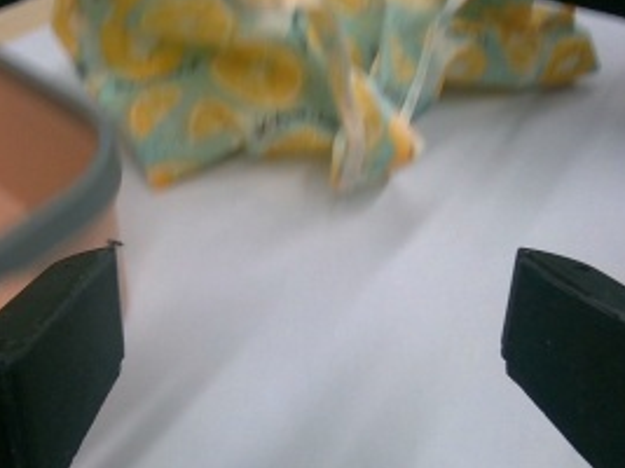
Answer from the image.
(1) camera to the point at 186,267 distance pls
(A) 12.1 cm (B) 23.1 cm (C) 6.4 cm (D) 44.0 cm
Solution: (B)
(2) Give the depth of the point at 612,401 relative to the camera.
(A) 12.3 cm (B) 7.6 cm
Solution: (B)
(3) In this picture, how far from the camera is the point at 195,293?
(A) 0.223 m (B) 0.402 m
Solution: (A)
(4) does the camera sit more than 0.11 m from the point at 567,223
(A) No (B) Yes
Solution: (B)
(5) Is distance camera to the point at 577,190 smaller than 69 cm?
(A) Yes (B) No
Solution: (A)
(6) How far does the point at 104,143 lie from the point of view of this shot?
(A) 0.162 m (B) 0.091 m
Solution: (A)
